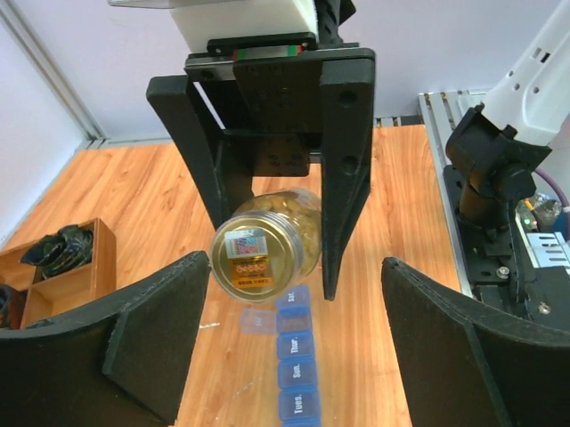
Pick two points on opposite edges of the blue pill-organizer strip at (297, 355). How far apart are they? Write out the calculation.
Real size ≈ 3.8 cm
Opposite edges: (278, 356), (314, 355)
Size in pixels = √((314 - 278)² + (356 - 355)²) = 36 px
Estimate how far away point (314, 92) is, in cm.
15.7
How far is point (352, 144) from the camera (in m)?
0.156
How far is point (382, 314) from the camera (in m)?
0.393
